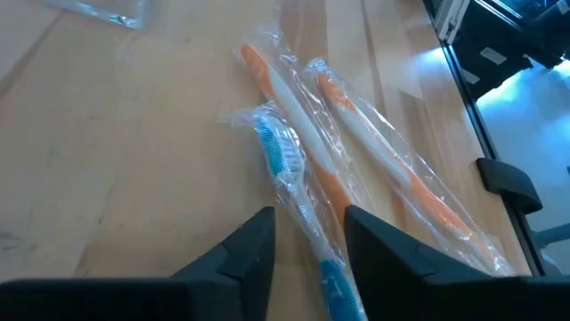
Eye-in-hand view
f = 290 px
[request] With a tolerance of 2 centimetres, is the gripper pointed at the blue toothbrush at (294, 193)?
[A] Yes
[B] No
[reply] [A] Yes
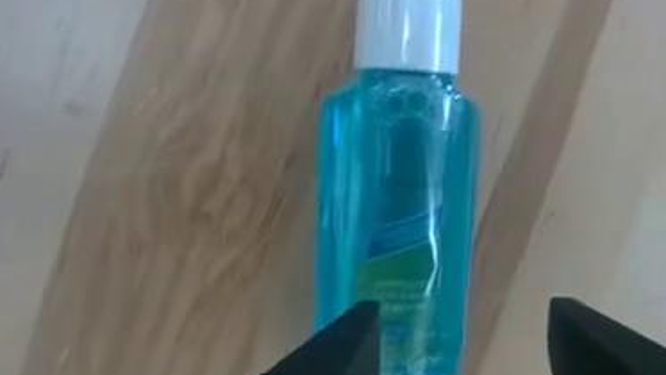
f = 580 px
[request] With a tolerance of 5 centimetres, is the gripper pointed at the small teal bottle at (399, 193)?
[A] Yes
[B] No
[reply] [A] Yes
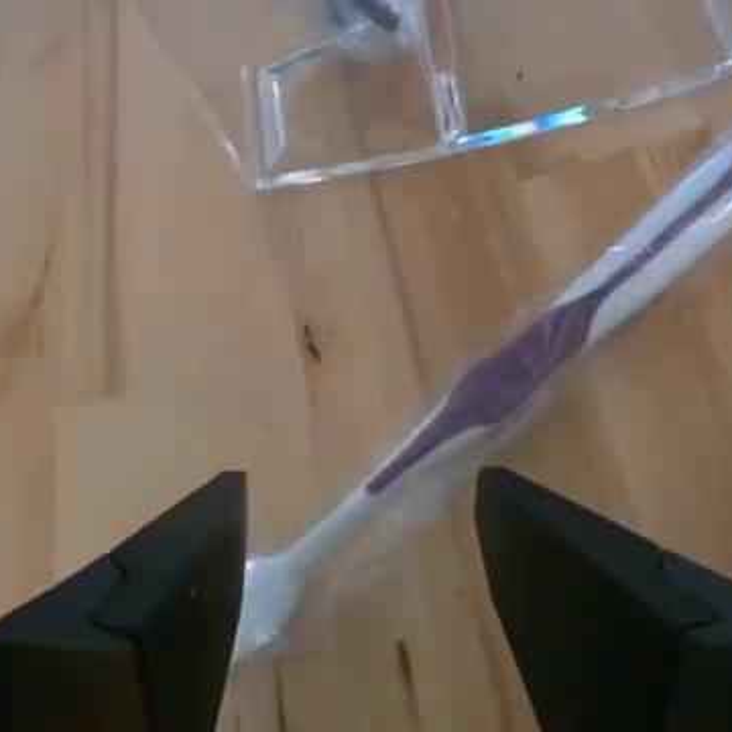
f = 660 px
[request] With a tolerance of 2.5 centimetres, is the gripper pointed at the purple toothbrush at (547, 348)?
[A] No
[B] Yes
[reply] [A] No
